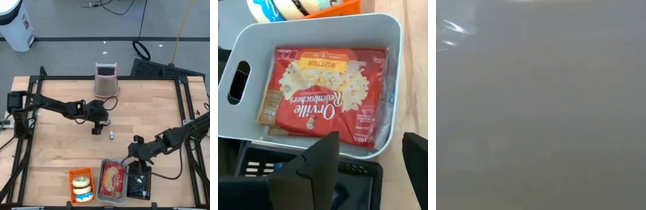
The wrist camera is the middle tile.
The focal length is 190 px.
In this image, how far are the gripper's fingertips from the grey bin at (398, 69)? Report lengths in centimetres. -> approx. 7.2 centimetres
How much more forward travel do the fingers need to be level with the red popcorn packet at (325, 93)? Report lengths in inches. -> approx. 4.2 inches
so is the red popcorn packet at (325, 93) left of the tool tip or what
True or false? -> true
